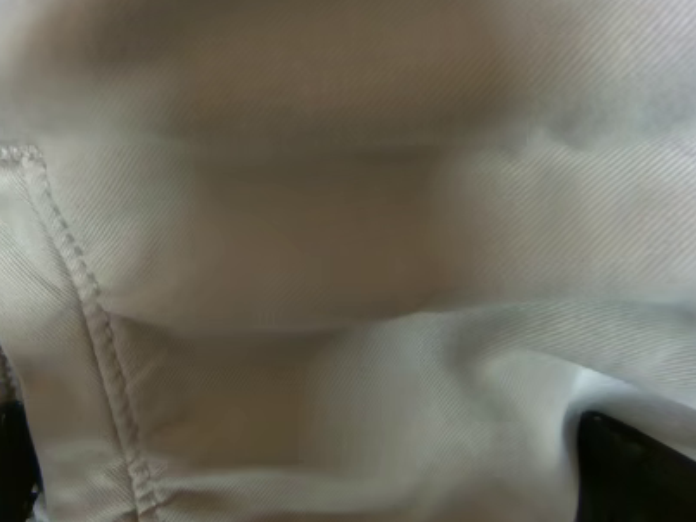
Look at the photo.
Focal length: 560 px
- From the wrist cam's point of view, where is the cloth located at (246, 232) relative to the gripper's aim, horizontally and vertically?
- Left 8 mm, then up 37 mm.
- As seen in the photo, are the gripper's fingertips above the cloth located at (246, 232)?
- No.
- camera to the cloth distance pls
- 82 mm.
